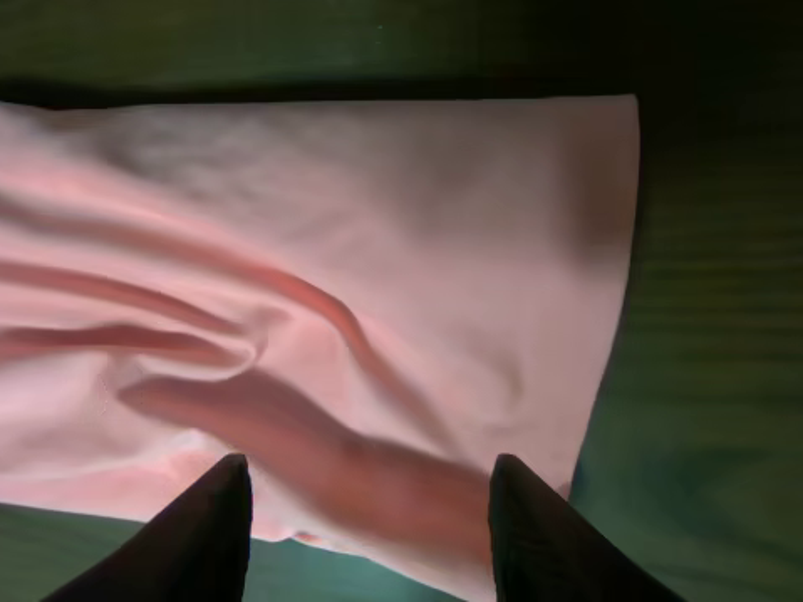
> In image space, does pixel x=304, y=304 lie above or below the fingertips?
above
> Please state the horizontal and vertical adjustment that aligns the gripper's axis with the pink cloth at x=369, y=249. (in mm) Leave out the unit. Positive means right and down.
-1, -21
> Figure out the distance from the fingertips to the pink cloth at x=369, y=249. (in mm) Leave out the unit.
74
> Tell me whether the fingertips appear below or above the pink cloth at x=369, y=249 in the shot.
below
